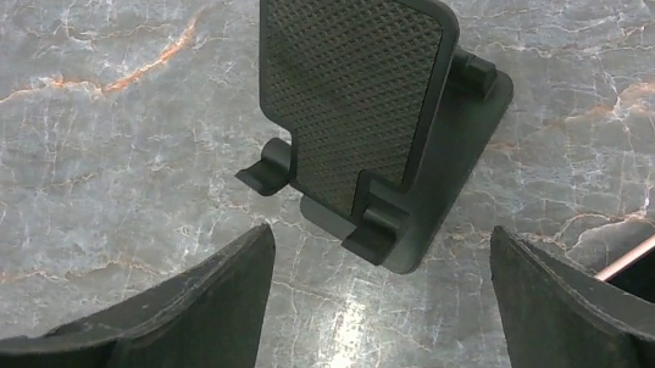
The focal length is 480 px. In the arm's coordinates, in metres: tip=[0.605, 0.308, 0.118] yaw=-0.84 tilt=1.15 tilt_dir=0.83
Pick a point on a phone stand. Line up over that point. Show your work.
Phone stand: pixel (365, 85)
Where the gripper would land: (423, 263)
Error right in the image ~ -0.002 m
Error up in the image ~ 0.046 m
Image right, in the arm's axes = (cos(yaw), sin(yaw)) = (cos(-0.84), sin(-0.84)) = (0.667, -0.745)
Image up, in the arm's axes = (-sin(yaw), cos(yaw)) = (0.745, 0.667)
Move = error right * image right + error up * image up = -0.002 * (0.667, -0.745) + 0.046 * (0.745, 0.667) = (0.033, 0.032) m
New position = tip + move = (0.605, 0.308) + (0.033, 0.032) = (0.638, 0.340) m
Length of the move = sqrt(0.033**2 + 0.032**2) = 0.046 m
Already lined up (within 0.02 m)? 0.046 >= 0.02, so no
